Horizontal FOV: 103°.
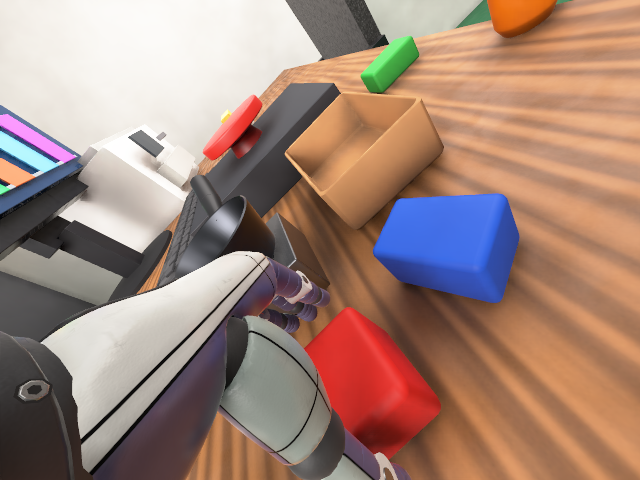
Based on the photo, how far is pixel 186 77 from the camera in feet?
5.699

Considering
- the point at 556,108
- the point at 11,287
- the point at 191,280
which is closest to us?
the point at 191,280

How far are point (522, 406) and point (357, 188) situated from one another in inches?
7.17

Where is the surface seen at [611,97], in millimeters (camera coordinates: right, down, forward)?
(198, -97, 174)

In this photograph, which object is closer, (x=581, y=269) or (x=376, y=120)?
(x=581, y=269)

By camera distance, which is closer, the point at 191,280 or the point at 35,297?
the point at 191,280

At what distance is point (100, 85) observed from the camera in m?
1.627

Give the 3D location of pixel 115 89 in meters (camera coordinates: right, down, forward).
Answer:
(-1.326, -0.976, 1.658)

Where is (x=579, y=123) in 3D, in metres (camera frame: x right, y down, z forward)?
(0.180, -0.081, 0.178)

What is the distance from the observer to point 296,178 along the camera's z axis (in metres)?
0.433

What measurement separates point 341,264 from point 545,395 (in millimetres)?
166

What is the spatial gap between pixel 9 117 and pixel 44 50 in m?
1.216

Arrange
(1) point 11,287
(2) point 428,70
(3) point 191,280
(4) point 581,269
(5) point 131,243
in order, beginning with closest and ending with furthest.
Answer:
1. (3) point 191,280
2. (4) point 581,269
3. (2) point 428,70
4. (5) point 131,243
5. (1) point 11,287

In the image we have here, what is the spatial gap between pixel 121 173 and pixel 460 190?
1079 millimetres

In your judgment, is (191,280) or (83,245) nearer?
(191,280)

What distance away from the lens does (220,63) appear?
5.759 feet

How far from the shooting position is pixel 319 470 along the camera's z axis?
0.264ft

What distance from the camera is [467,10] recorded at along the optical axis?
2065mm

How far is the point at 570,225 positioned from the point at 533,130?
9.4 centimetres

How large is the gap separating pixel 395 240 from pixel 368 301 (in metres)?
0.066

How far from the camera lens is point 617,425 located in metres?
0.101

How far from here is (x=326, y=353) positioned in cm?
14.5

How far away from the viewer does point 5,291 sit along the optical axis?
1.258 m
